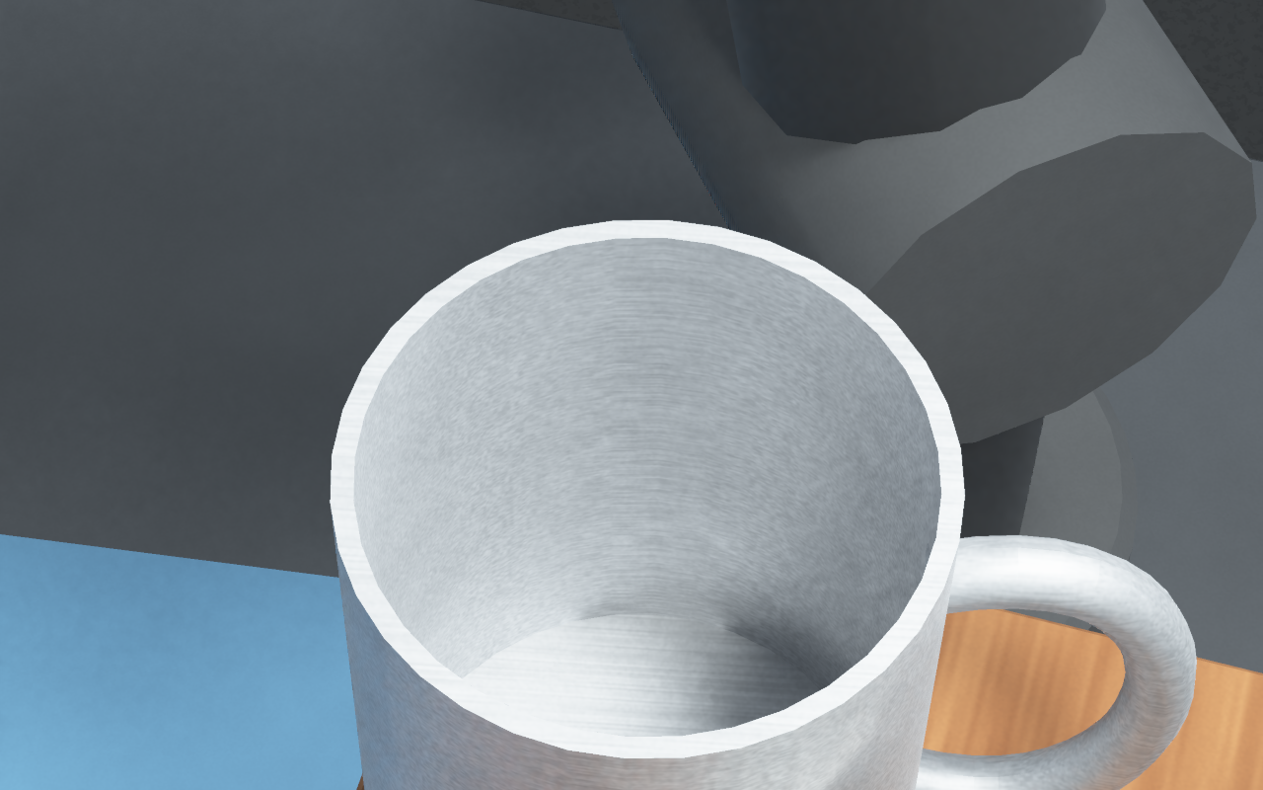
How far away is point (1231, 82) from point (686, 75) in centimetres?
127.8

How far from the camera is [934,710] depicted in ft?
1.789

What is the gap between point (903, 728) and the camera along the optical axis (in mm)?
453

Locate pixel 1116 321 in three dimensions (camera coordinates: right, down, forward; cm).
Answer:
(9.3, -1.4, 65.3)

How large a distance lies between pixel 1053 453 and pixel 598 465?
280 millimetres

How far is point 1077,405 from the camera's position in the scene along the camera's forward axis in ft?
2.558

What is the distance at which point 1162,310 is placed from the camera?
65.7cm

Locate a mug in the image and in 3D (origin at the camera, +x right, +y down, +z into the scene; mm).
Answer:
(688, 537), at (9, 22, 528)

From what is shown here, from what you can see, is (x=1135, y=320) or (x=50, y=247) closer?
(x=1135, y=320)

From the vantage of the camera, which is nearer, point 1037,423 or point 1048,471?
point 1037,423

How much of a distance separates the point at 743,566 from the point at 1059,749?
0.195 ft

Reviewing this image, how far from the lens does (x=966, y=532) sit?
28.85 inches

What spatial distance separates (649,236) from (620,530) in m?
0.077

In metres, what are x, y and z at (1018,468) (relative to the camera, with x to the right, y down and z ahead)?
(0.083, 0.016, 0.728)

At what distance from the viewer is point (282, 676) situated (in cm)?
77.8

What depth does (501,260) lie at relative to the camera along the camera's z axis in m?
0.462

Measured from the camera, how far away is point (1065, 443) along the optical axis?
0.774 m

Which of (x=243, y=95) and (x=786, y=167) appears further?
(x=243, y=95)
